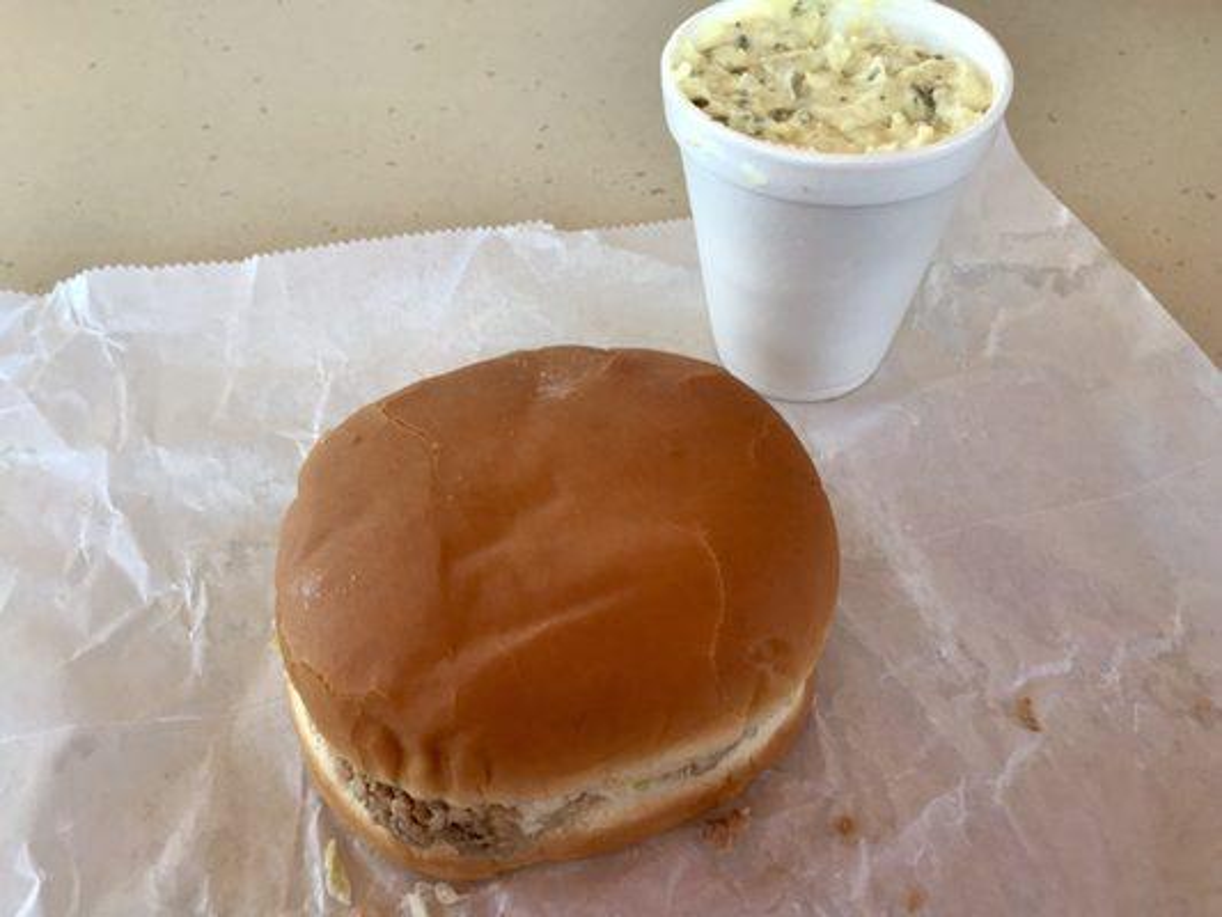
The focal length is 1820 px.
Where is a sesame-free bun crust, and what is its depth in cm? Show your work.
Pixel: (553, 581)
Edge pixels: (283, 645), (828, 516)
Span in the image = sqrt((828 - 283)^2 + (645 - 516)^2) = 560 px
True span ≈ 10.4 cm
Depth = focal length * true span / span in the image = 1820 * 10.4 / 560 = 33.8 cm
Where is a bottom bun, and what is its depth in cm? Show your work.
Pixel: (574, 824)
Edge pixels: (345, 824), (794, 737)
Span in the image = sqrt((794 - 345)^2 + (824 - 737)^2) = 457 px
True span ≈ 8.8 cm
Depth = focal length * true span / span in the image = 1820 * 8.8 / 457 = 35.0 cm
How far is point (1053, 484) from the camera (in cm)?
41.6
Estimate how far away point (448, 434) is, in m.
0.360
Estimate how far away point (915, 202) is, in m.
0.387
